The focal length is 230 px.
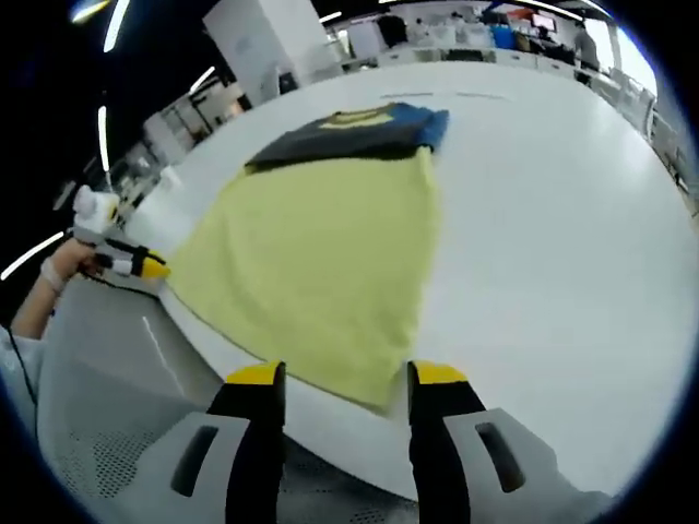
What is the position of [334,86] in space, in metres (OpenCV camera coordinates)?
(-0.042, -0.685, 0.709)

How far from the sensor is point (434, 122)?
0.253 metres

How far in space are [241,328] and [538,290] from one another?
223 millimetres

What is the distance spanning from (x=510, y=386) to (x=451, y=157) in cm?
22.1

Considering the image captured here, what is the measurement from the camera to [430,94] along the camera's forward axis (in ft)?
1.205

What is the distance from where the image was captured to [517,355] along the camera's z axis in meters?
0.096

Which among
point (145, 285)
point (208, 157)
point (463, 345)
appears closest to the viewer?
point (463, 345)

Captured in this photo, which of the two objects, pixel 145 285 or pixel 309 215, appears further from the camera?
pixel 145 285

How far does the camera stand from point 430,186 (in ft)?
0.621

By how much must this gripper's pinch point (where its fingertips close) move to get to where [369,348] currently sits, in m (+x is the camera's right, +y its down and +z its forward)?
(0.003, -0.004, 0.004)

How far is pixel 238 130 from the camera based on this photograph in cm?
83.9

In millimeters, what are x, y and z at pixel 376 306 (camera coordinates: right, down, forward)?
(20, 28, 147)

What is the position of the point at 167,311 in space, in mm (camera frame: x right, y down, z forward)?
(-236, 64, 237)

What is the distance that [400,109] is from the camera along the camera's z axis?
1.077 feet

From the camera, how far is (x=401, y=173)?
223 mm

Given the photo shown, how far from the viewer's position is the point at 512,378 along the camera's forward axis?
90 millimetres

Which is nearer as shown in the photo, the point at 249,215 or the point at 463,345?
the point at 463,345

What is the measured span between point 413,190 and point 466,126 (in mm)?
169

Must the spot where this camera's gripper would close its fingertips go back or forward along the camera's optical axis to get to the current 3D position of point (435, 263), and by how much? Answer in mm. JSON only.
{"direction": "forward", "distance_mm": 22}

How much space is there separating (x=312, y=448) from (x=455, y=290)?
0.429 feet

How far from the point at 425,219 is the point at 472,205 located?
4.4 centimetres

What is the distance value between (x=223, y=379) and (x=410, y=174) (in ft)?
0.841

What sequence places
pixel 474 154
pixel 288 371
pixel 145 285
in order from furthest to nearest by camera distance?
pixel 145 285 > pixel 474 154 > pixel 288 371

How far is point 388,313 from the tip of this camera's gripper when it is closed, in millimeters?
31

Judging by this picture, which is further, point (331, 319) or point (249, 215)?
point (249, 215)

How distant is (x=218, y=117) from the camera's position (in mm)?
4615

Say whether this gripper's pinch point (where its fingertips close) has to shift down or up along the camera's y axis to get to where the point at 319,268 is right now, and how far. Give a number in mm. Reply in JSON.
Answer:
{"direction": "up", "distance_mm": 52}
